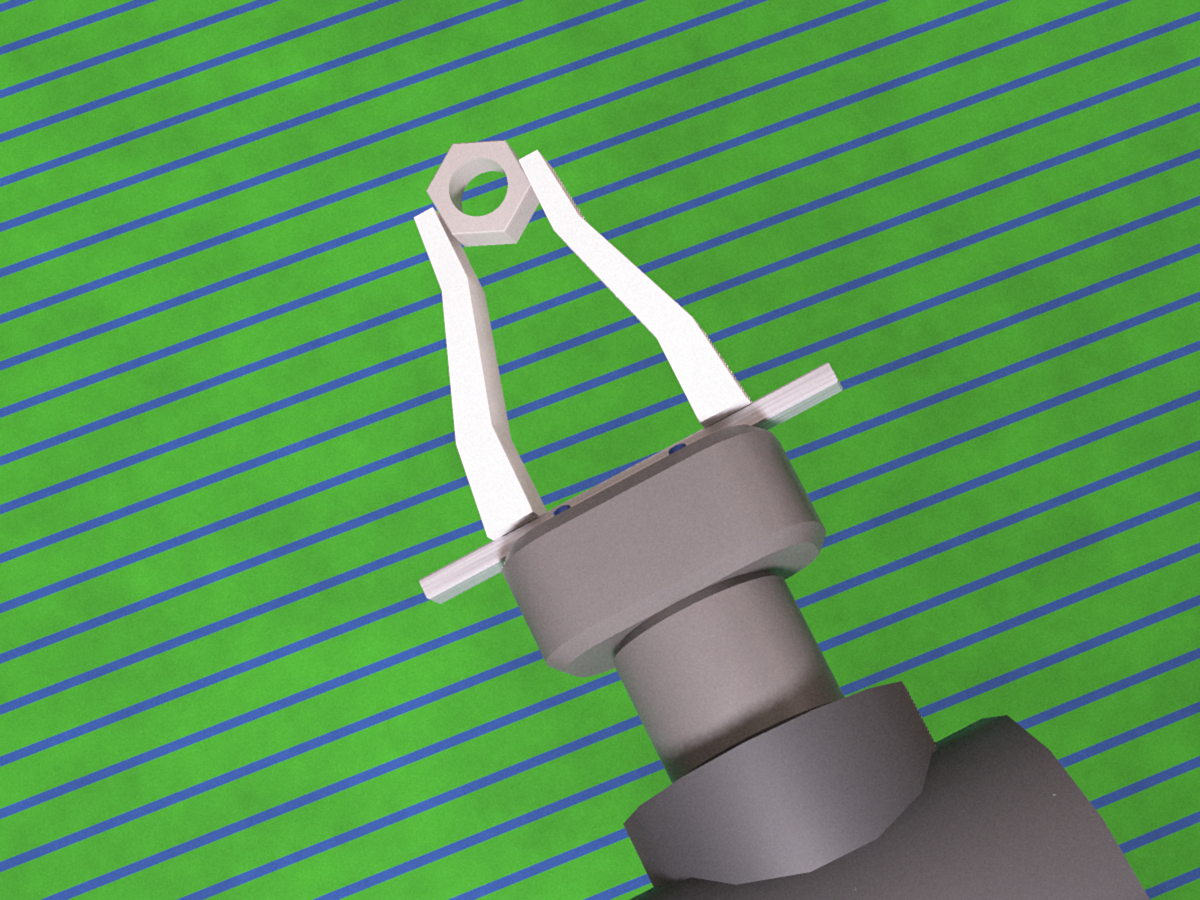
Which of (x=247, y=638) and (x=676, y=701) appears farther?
(x=247, y=638)

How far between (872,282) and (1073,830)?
3.813ft

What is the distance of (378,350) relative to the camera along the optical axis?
5.788ft

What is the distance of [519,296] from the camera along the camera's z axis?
1.779m

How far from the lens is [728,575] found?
0.687m

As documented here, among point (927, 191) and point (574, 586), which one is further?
point (927, 191)

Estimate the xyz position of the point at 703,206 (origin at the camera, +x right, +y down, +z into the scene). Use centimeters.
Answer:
(6.9, -16.2, 180.3)

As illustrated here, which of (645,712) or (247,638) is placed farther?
(247,638)

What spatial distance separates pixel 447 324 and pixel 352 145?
1.108 meters

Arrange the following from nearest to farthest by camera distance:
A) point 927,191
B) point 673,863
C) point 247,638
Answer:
1. point 673,863
2. point 247,638
3. point 927,191

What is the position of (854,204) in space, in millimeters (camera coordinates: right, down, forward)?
(170, -164, 1805)

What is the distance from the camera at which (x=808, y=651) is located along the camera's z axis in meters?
0.690

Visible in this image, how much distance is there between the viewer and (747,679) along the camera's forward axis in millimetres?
678

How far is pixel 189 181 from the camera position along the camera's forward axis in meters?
1.803

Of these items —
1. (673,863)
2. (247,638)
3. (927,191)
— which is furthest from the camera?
(927,191)

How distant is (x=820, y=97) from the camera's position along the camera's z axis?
1.831 meters

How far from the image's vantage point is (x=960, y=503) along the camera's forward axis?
68.33 inches

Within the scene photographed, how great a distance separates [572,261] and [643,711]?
1.110m

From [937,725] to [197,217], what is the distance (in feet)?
1.930

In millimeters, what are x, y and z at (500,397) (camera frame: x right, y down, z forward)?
(-27, -14, 737)

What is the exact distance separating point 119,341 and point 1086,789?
0.682m

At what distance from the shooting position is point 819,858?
651 mm
